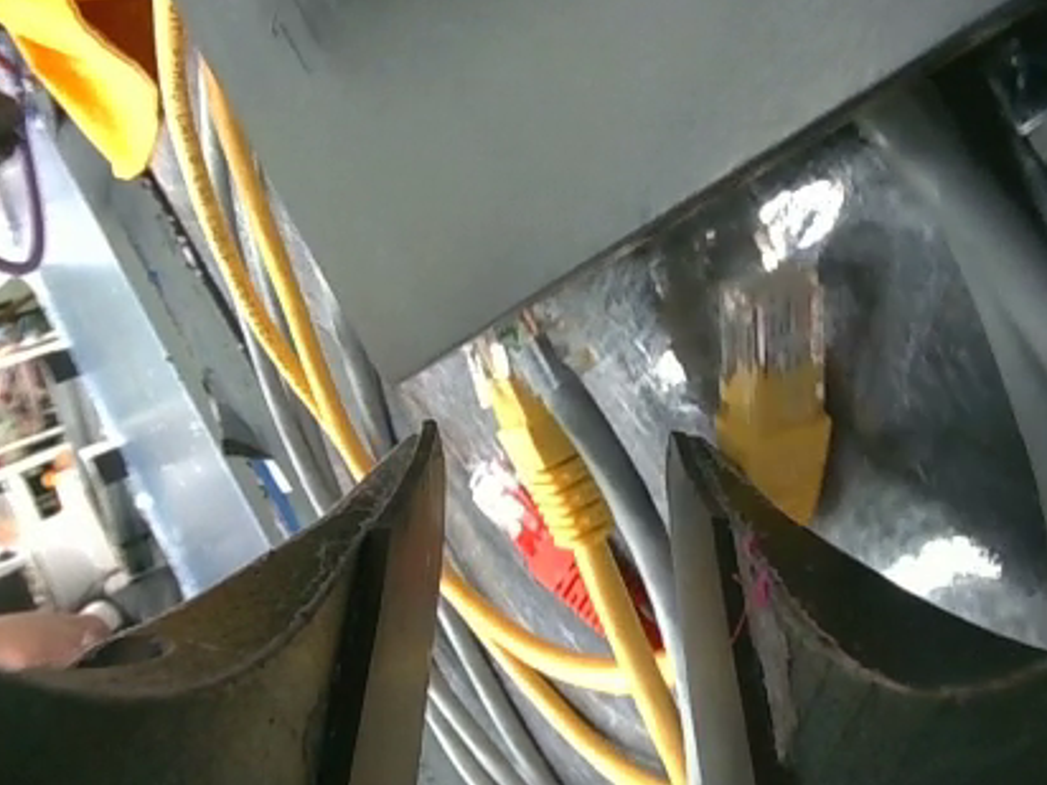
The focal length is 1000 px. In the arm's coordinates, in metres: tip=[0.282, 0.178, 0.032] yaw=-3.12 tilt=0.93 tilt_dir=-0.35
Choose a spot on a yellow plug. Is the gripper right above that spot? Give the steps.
Yellow plug: at (773, 425)
Where the gripper would land: (584, 449)
Error right in the picture ≈ 0.026 m
Error up in the picture ≈ 0.014 m
Picture right, in the arm's axes = (cos(yaw), sin(yaw)) = (cos(-3.12), sin(-3.12)) = (-1.000, -0.022)
Picture up, in the arm's axes = (-sin(yaw), cos(yaw)) = (0.022, -1.000)
Move = error right × picture right + error up × picture up = 0.026 × (-1.000, -0.022) + 0.014 × (0.022, -1.000) = (-0.026, -0.015) m
Goal = tip + move = (0.282, 0.178) + (-0.026, -0.015) = (0.256, 0.163) m
Length of the move = √((-0.026)² + (-0.015)²) = 0.030 m
Lined up (within 0.02 m)? 0.030 ≥ 0.02, so no
